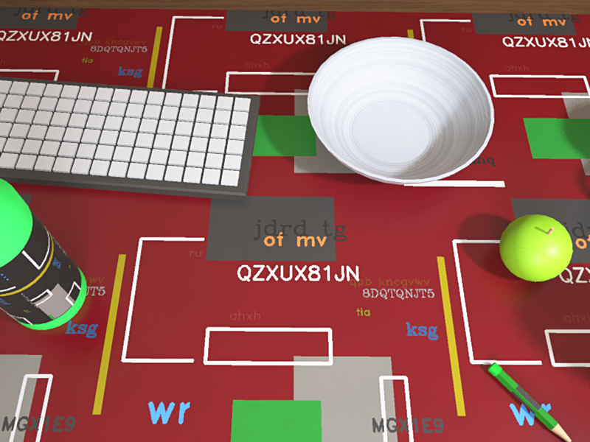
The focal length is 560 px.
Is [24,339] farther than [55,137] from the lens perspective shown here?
No

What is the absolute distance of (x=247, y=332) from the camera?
505 mm

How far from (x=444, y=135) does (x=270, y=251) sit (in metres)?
0.23

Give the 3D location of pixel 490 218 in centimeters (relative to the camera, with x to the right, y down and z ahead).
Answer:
(19.7, -0.3, 56.4)

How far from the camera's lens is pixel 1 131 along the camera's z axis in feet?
1.92

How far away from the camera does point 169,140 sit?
1.915 feet

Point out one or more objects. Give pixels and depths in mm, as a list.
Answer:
- bowl (400,110): 624 mm
- pencil (527,401): 471 mm

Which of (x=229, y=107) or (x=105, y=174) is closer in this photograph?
(x=105, y=174)

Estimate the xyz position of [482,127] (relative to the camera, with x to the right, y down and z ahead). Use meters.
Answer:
(0.190, -0.095, 0.568)

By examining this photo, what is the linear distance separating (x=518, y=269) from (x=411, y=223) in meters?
0.11

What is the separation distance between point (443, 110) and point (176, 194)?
0.30m

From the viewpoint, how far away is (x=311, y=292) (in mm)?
524

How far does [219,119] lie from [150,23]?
18.9cm

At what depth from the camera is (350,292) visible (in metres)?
0.53

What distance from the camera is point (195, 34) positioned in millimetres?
680

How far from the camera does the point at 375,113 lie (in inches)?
24.44

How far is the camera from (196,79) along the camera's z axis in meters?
0.65

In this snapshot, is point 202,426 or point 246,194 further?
point 246,194
